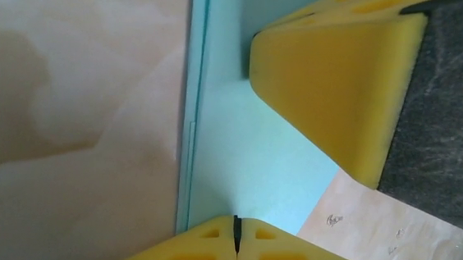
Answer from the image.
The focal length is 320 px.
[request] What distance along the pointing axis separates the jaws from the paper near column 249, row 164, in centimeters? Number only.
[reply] 1.0
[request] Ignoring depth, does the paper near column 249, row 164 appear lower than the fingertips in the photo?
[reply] no
